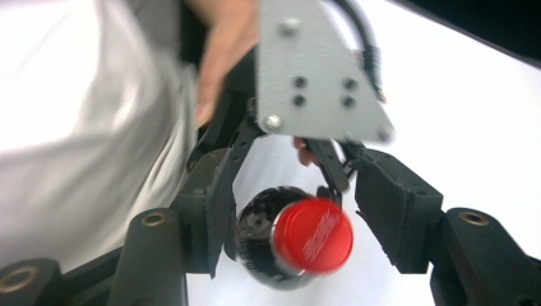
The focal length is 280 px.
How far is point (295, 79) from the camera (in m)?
0.109
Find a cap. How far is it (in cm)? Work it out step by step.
Location: (313, 233)
Opposite edges: (272, 236), (352, 236)
Apparent size = 352 − 272 = 80 px
True size ≈ 3.6 cm
Depth = focal length × true size ÷ apparent size = 280 × 3.6 ÷ 80 = 12.6 cm
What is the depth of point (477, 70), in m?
0.409
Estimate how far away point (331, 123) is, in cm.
11.6
